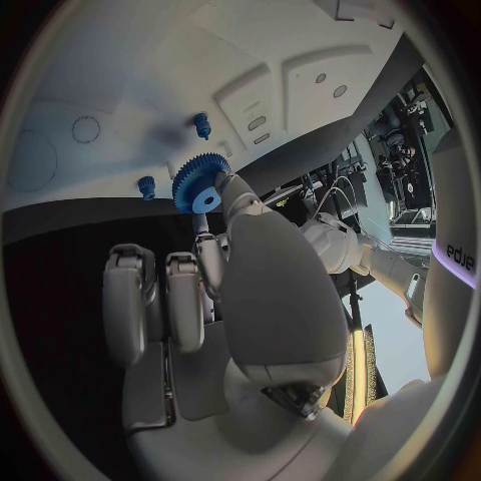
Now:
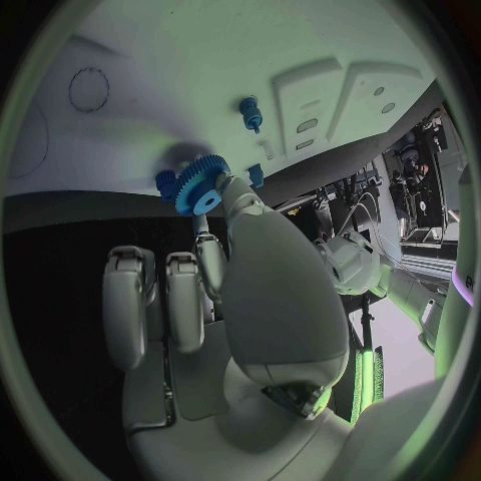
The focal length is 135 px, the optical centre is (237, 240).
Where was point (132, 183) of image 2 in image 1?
[121, 188]
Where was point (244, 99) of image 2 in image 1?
[196, 115]
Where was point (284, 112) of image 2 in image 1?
[230, 118]
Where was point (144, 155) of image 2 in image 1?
[128, 166]
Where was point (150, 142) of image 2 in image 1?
[132, 157]
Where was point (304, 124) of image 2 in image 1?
[253, 123]
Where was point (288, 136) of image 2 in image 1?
[242, 135]
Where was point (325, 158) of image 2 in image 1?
[293, 148]
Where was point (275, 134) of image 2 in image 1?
[231, 135]
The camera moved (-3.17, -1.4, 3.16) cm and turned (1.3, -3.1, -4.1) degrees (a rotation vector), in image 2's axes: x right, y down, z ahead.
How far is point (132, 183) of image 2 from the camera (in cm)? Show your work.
In image 1: (121, 188)
Lens distortion: too large to triangulate
Estimated depth ≈ 11.1 cm
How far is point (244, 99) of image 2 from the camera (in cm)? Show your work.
In image 1: (196, 115)
Lens distortion: too large to triangulate
Estimated depth ≈ 7.8 cm
